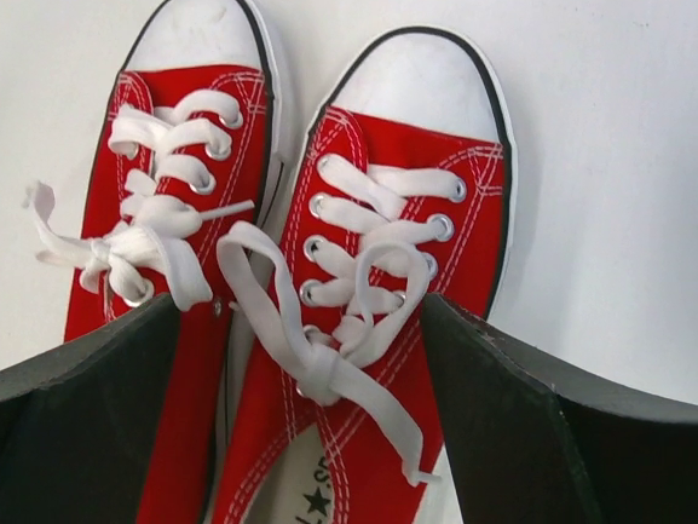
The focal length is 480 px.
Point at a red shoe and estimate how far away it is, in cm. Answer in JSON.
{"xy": [405, 185], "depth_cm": 16.8}
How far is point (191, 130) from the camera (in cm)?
17.6
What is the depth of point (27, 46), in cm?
27.4
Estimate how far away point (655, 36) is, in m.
0.214
